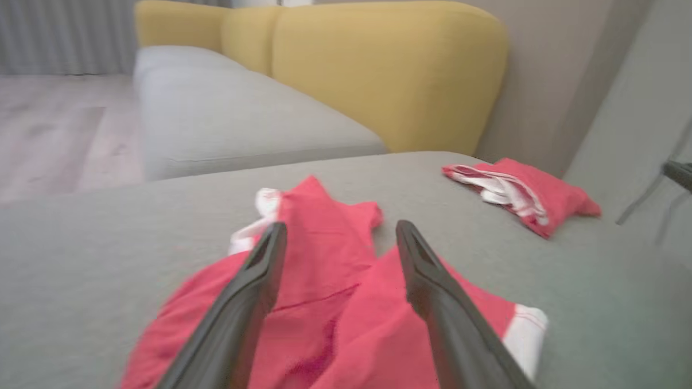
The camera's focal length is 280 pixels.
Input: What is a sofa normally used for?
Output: It is used for sitting or lounging on.
Input: The spot at pixel column 77, row 121 vs the garment at column 328, row 258: is the first one farther from the camera? True or false?
Output: True
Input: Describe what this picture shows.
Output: A gripper's two dark fingers are over a crumpled red and white cloth item on a grey surface, with a smaller folded red and white one further back and a yellow and grey sofa behind.
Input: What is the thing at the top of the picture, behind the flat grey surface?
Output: a yellow and grey sofa
Input: Can you see whether the spot at pixel column 107, row 163 or the spot at pixel column 422, row 275 is farther from the camera?
Output: The spot at pixel column 107, row 163
